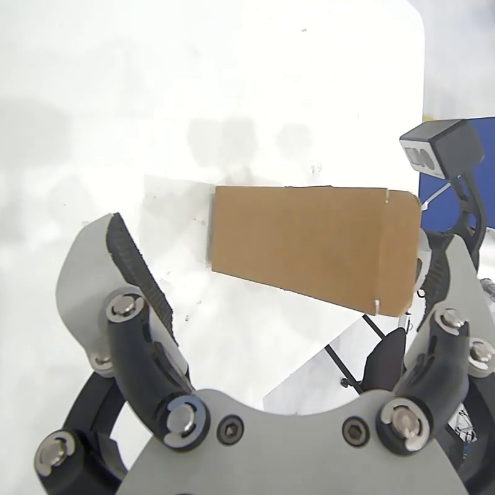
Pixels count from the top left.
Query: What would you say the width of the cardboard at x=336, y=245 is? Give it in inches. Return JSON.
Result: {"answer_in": 3.0}
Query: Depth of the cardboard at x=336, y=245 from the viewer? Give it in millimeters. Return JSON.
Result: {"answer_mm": 195}
